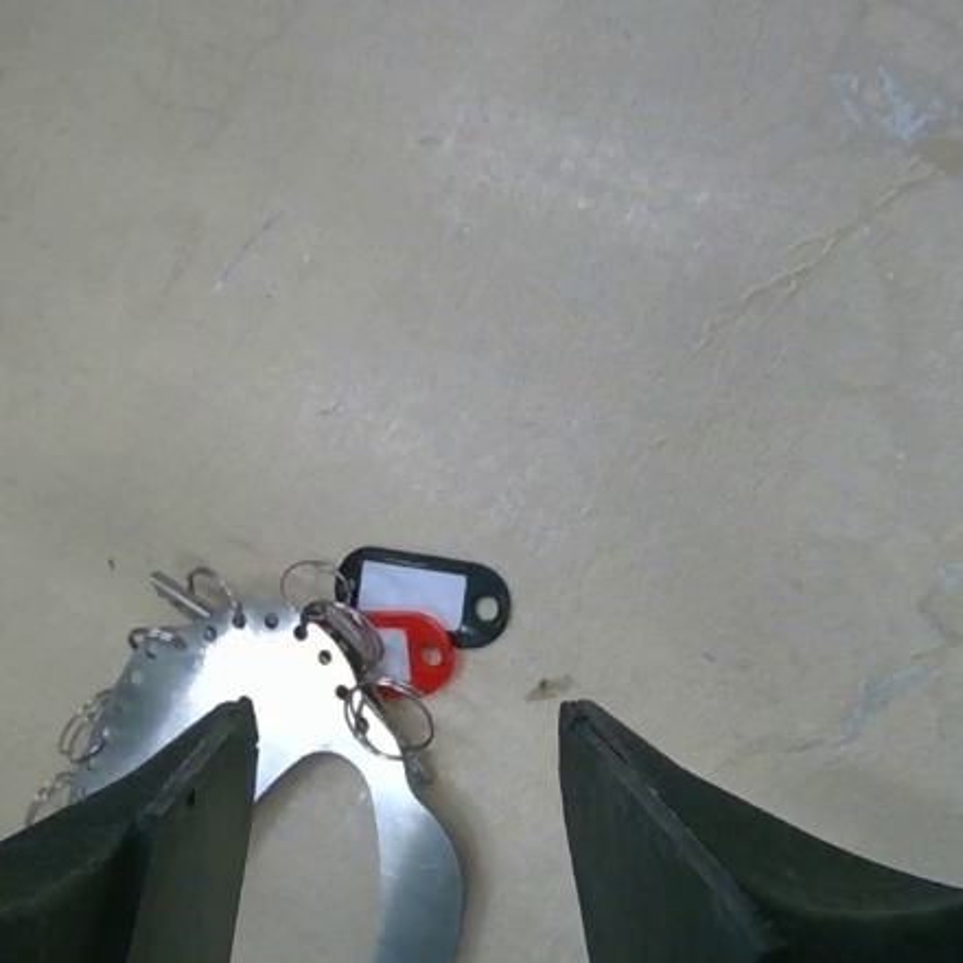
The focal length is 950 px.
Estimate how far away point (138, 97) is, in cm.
29.8
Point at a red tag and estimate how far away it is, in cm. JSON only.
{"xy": [419, 646], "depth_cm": 24.4}
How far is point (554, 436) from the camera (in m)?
0.24
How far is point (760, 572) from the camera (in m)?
0.22
